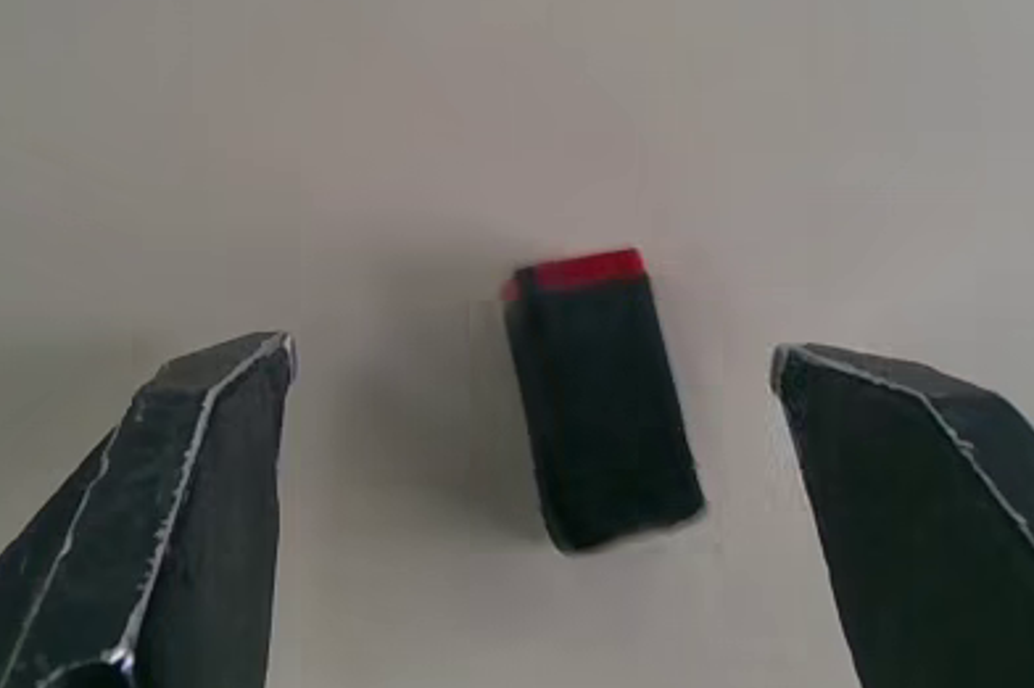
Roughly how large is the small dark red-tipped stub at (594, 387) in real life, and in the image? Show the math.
True size: about 3.1 cm
Endpoints: (563, 258), (629, 532)
Apparent size = sqrt((629 - 563)^2 + (532 - 258)^2) = 282 px
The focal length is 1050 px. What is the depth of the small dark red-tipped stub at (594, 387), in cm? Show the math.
Depth = focal length * true size / apparent size = 1050 * 3.1 / 282 = 11.5 cm
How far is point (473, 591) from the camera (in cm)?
10.8
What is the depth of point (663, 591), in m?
0.109
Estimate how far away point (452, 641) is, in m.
0.104
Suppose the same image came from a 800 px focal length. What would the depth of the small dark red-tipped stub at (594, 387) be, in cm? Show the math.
Depth = focal length * true size / apparent size = 800 * 3.1 / 282 = 8.8 cm
